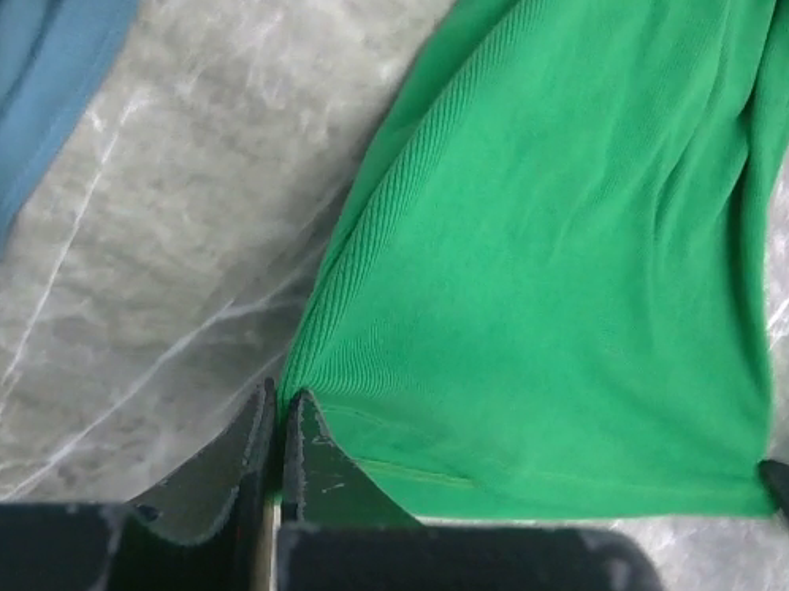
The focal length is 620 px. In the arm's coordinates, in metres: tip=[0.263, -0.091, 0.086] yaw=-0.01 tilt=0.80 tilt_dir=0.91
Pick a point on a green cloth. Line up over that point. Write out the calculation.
Green cloth: pixel (533, 343)
Going straight down, the gripper lands at: (175, 325)
Error right in the picture ≈ 0.166 m
Error up in the picture ≈ -0.027 m
Picture right, in the arm's axes = (cos(yaw), sin(yaw)) = (cos(-0.01), sin(-0.01)) = (1.000, -0.010)
Picture up, in the arm's axes = (-sin(yaw), cos(yaw)) = (0.010, 1.000)
Move = error right × picture right + error up × picture up = 0.166 × (1.000, -0.010) + (-0.027) × (0.010, 1.000) = (0.166, -0.029) m
New position = tip + move = (0.263, -0.091) + (0.166, -0.029) = (0.429, -0.120) m
Length of the move = √(0.166² + (-0.029)²) = 0.169 m
Already lined up (within 0.02 m)? 0.169 ≥ 0.02, so no
